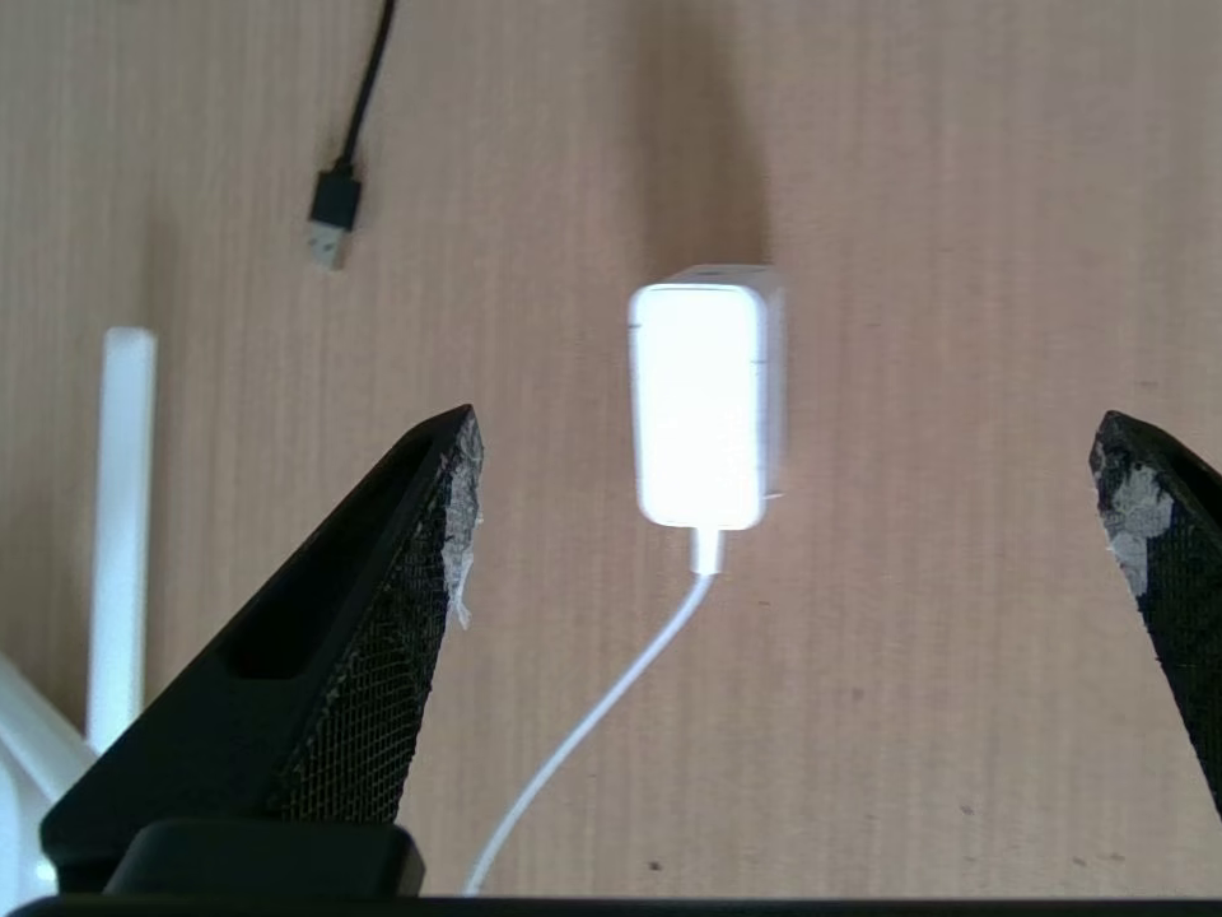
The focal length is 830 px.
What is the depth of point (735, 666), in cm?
24.0
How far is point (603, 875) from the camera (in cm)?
24.3
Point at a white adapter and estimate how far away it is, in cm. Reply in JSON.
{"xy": [703, 316], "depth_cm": 18.2}
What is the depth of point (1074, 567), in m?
0.22
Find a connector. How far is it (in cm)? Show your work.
Location: (336, 199)
Edge pixels: (322, 265), (343, 164)
Span in the image = √((343 - 322)² + (265 - 164)²) = 103 px
Physical span ≈ 3.4 cm
Distance from the camera = focal length · physical span / span in the image = 830 · 3.4 / 103 = 27.4 cm
